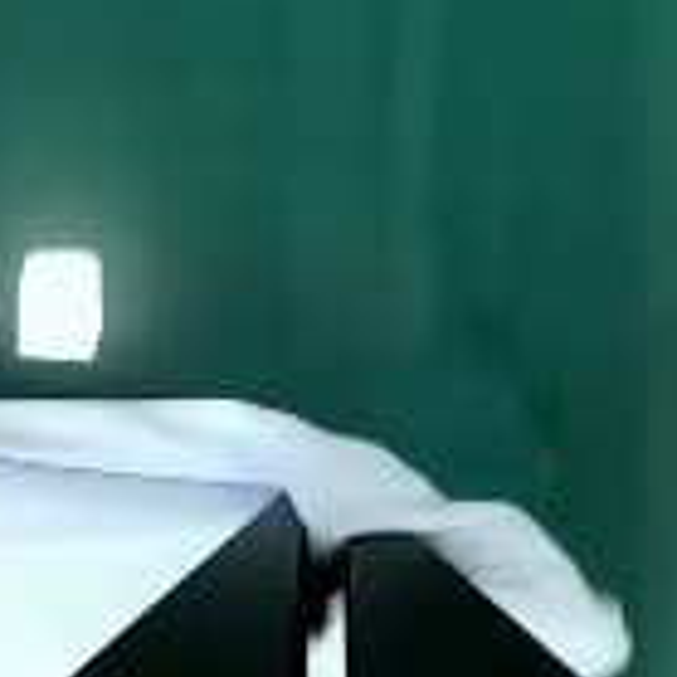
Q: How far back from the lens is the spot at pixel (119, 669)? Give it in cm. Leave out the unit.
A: 10.7
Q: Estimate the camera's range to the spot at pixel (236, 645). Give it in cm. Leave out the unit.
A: 11.4
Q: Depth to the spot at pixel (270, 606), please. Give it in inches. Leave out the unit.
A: 4.9
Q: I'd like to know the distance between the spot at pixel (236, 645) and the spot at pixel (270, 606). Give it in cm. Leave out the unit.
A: 1.1
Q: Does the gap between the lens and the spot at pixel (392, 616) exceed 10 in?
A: no
